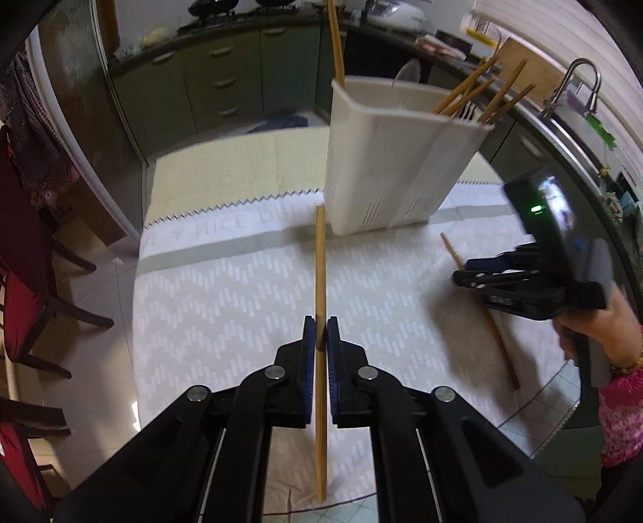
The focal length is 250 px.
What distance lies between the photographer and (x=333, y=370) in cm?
8.5

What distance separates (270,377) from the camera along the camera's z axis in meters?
0.076

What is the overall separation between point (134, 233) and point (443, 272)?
1.147 metres

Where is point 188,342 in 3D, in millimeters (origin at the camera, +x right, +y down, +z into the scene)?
(-129, 76, 210)

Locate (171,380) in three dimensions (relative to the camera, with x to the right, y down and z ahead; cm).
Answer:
(-14.4, 11.2, 19.0)

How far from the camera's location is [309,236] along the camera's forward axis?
0.273m

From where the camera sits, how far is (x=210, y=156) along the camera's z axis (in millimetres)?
330

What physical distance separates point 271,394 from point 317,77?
6.125ft

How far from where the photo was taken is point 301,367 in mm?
84

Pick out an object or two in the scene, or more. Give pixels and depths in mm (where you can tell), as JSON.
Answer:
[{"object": "white utensil holder", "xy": [386, 169], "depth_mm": 188}, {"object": "light wooden chopstick", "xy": [320, 262]}, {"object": "tap", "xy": [571, 66]}, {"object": "cloth", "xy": [225, 290], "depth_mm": 238}]

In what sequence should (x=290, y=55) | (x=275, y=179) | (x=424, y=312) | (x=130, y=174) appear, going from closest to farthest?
1. (x=424, y=312)
2. (x=275, y=179)
3. (x=130, y=174)
4. (x=290, y=55)

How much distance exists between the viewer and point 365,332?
0.752ft

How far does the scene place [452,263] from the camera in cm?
27.2

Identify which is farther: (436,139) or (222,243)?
(222,243)

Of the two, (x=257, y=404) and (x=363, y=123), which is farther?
(x=363, y=123)

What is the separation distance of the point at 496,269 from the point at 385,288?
0.132 meters

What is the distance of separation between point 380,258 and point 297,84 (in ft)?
5.494

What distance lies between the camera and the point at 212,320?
222mm
